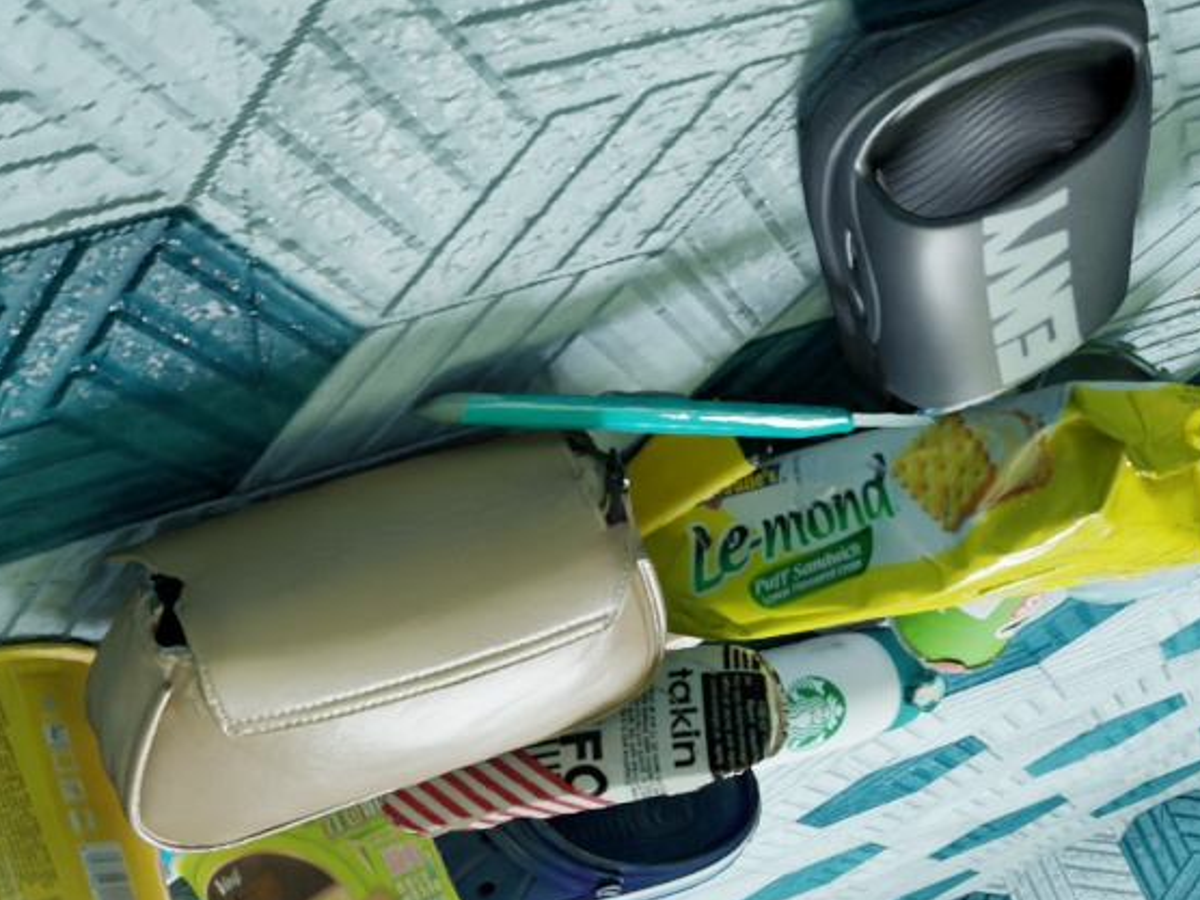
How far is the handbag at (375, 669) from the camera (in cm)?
69.2
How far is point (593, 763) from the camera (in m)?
0.759
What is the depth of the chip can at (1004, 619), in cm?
95.1
